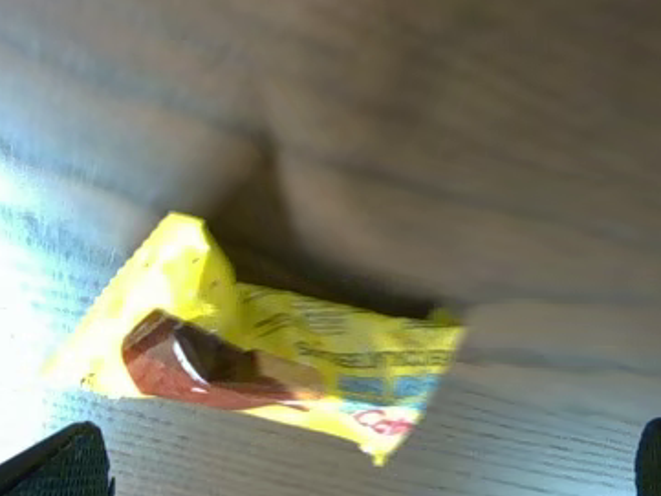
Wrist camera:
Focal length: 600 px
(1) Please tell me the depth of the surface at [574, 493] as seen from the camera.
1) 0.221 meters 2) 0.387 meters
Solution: 1
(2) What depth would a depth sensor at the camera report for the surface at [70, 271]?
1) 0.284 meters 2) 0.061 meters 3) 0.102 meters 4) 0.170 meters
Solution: 4
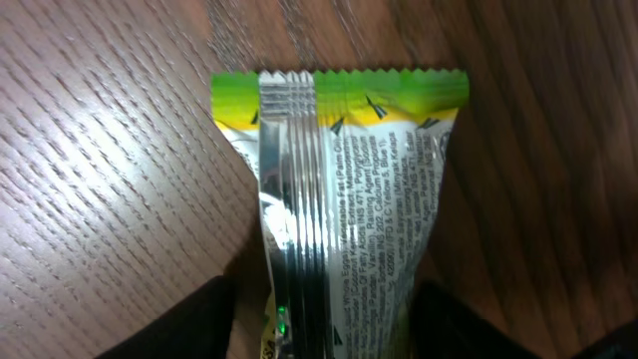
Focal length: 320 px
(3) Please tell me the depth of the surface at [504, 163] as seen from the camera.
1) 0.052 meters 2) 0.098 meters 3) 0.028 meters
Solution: 2
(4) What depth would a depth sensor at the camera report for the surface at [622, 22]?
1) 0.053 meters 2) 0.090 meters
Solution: 2
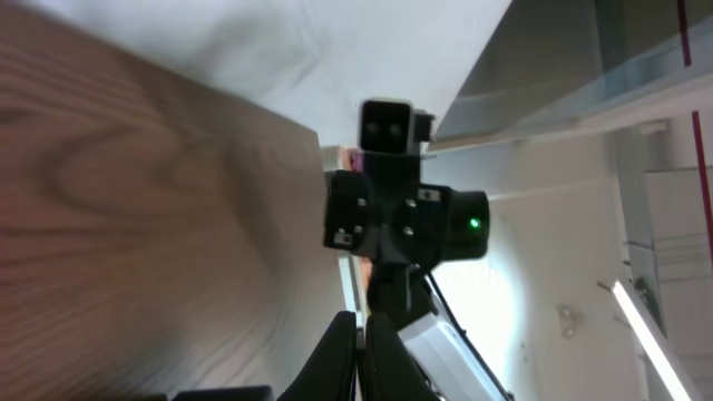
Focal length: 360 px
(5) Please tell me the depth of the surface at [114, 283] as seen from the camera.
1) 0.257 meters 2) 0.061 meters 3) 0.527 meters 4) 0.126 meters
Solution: 1
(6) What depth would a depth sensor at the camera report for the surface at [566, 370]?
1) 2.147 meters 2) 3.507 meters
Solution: 2
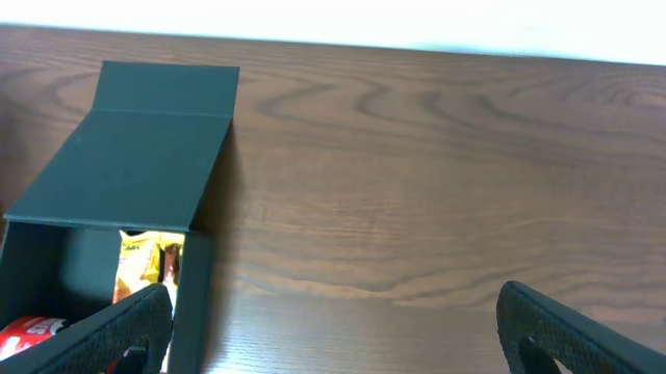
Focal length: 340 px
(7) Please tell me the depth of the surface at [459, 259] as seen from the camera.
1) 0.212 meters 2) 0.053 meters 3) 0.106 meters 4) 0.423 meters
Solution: 4
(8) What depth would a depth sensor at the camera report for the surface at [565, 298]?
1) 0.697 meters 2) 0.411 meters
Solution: 2
